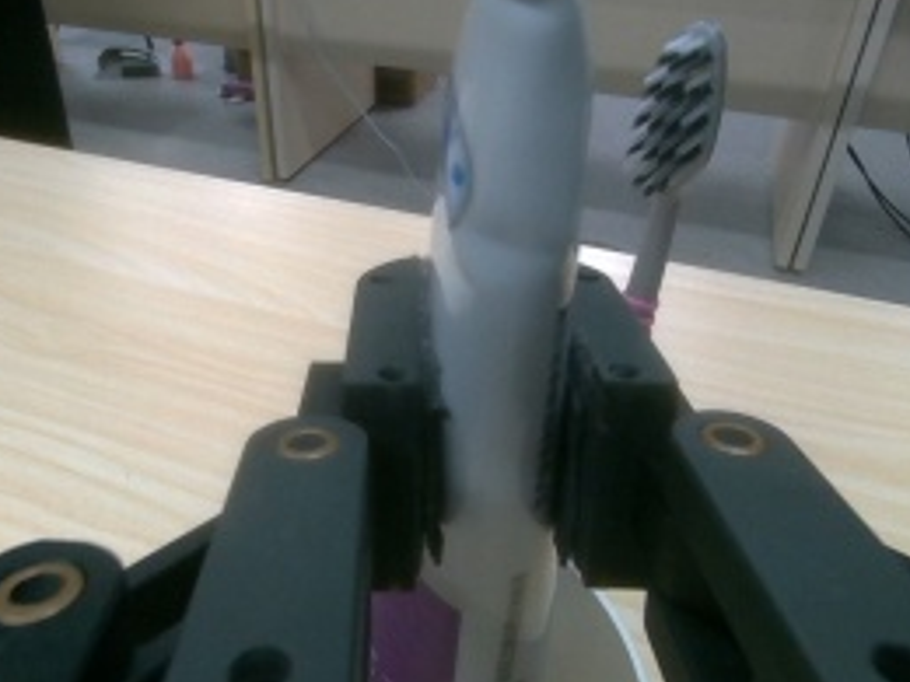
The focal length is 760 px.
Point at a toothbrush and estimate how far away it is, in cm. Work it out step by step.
Position in the image: (673, 124)
Edges: (629, 162), (694, 176)
Apparent size = √((694 − 629)² + (176 − 162)²) = 66 px
Actual size ≈ 1.2 cm
Distance from the camera = focal length × actual size / apparent size = 760 × 1.2 / 66 = 13.8 cm
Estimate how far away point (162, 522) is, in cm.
27.0
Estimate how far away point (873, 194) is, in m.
1.87
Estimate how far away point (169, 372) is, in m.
0.34
